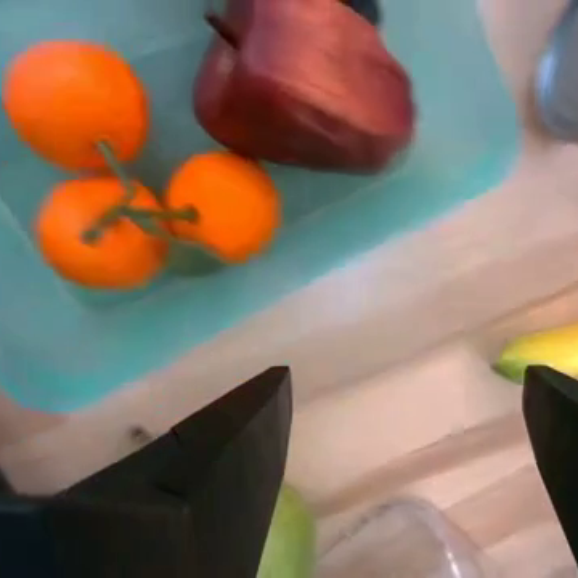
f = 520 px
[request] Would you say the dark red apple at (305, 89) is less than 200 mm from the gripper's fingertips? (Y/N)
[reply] Y.
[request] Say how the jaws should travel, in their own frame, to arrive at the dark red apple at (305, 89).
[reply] 30 mm to the left, then 60 mm up, then 86 mm forward.
